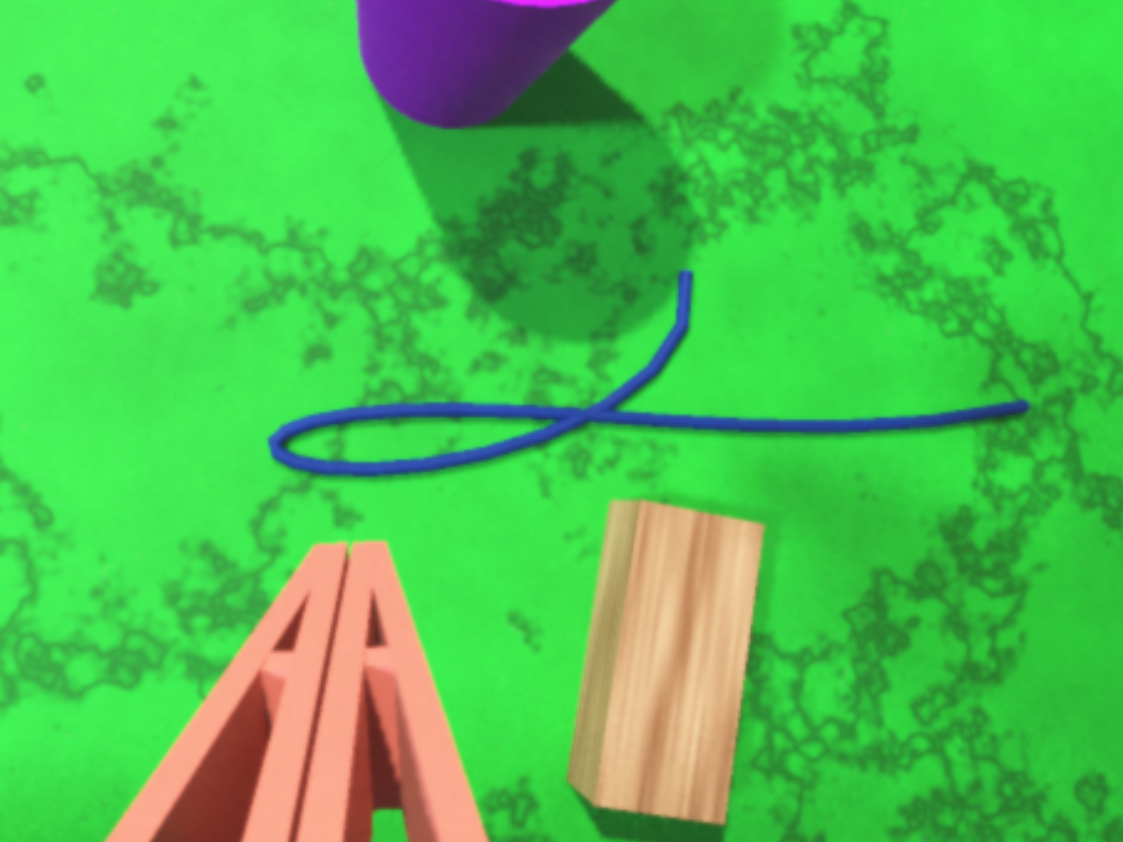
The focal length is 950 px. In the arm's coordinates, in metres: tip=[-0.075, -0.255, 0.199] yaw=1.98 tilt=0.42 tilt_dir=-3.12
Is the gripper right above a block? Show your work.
Block: at (664, 661)
Spot straight below the gripper: (301, 539)
Gap right in the image ~ 0.110 m
Gap up in the image ~ -0.041 m
Image right, in the arm's axes = (cos(yaw), sin(yaw)) = (cos(1.98), sin(1.98)) = (-0.398, 0.917)
Image up, in the arm's axes = (-sin(yaw), cos(yaw)) = (-0.917, -0.398)
Move = gap right * image right + gap up * image up = 0.110 * (-0.398, 0.917) + (-0.041) * (-0.917, -0.398) = (-0.006, 0.117) m
Target = tip + move = (-0.075, -0.255) + (-0.006, 0.117) = (-0.081, -0.138) m
Length of the move = sqrt((-0.006)**2 + 0.117**2) = 0.117 m
Lined up (within 0.02 m)? 0.117 >= 0.02, so no
